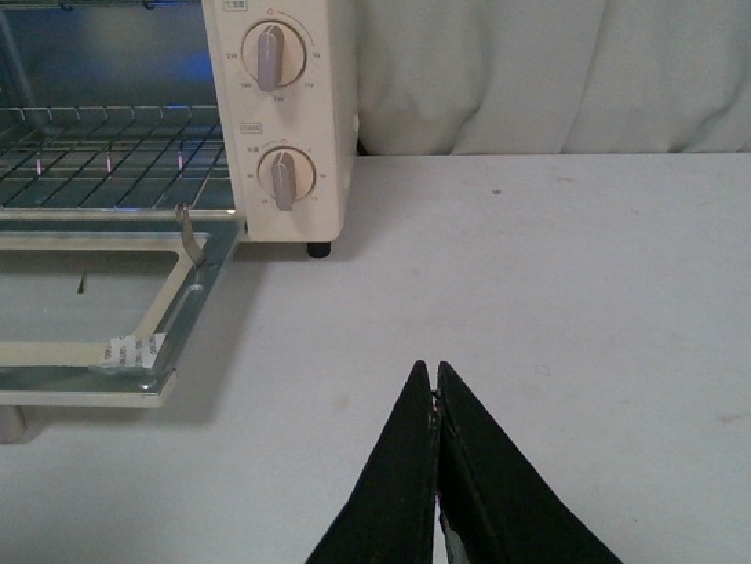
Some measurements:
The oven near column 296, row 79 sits 25.4cm from the gripper's fingertips.
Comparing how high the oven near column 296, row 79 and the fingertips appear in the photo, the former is higher.
